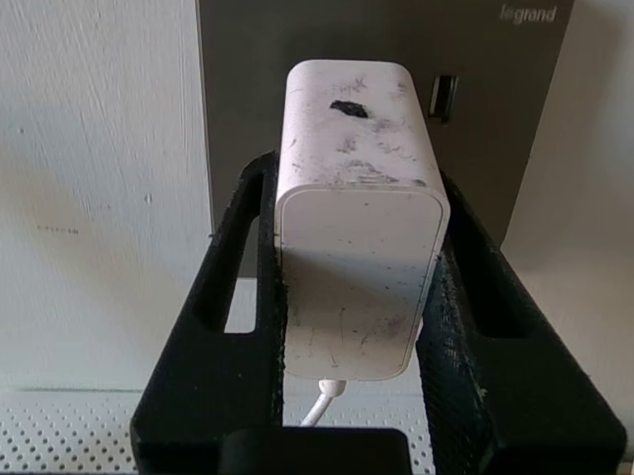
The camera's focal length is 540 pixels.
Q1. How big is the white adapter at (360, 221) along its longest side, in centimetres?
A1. 7.1 centimetres

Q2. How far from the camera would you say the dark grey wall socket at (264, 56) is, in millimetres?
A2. 133 millimetres

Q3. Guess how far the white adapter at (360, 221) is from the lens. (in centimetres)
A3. 9.3 centimetres

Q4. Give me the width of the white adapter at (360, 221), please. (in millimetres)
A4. 29 millimetres

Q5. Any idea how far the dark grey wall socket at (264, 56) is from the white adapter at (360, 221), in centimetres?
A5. 5.8 centimetres

